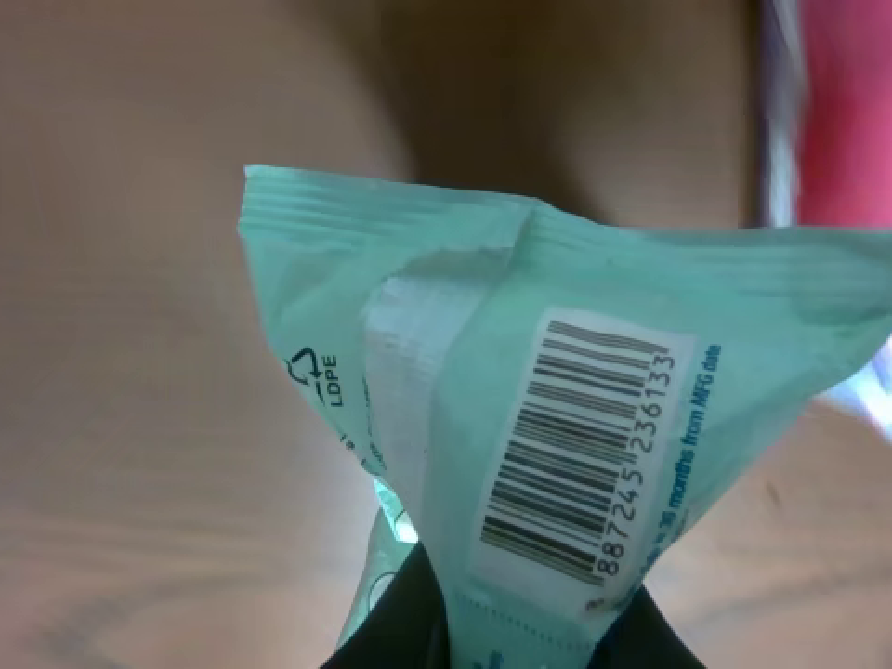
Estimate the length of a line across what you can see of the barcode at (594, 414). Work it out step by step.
Real span ≈ 2.9 cm
Edges: (546, 566), (624, 324)
Span in the image = √((624 - 546)² + (566 - 324)²) = 254 px
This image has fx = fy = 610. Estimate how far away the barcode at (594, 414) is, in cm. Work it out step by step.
Distance = focal length · real span / span in the image = 610 · 2.9 / 254 = 7.0 cm
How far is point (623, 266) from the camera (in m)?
0.080
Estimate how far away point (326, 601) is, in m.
0.199
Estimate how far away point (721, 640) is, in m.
0.210
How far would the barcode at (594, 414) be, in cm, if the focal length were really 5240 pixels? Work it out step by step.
Distance = focal length · real span / span in the image = 5240 · 2.9 / 254 = 59.8 cm
